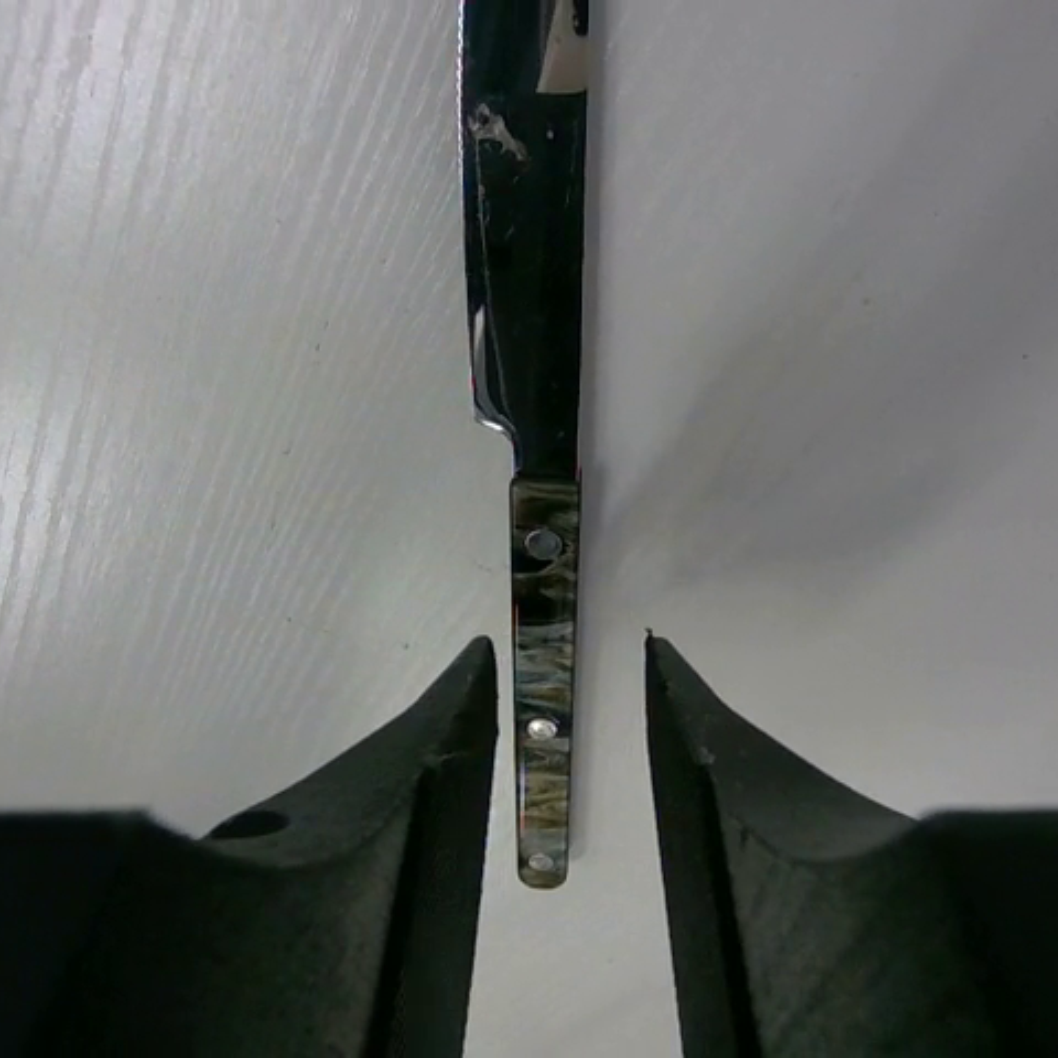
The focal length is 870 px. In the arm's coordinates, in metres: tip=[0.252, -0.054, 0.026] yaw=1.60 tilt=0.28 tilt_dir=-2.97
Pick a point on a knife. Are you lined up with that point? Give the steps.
Knife: at (521, 45)
Going straight down, the gripper lands at: (569, 608)
Offset right in the picture: about -0.006 m
Offset up in the picture: about 0.091 m
Picture right, in the arm's axes = (cos(yaw), sin(yaw)) = (cos(1.60), sin(1.60)) = (-0.029, 1.000)
Picture up, in the arm's axes = (-sin(yaw), cos(yaw)) = (-1.000, -0.029)
Move = offset right * picture right + offset up * picture up = -0.006 * (-0.029, 1.000) + 0.091 * (-1.000, -0.029) = (-0.091, -0.009) m
New position = tip + move = (0.252, -0.054) + (-0.091, -0.009) = (0.161, -0.063) m
Distance to move = sqrt((-0.091)^2 + (-0.009)^2) = 0.091 m
Lined up (within 0.02 m)? 0.091 >= 0.02, so no
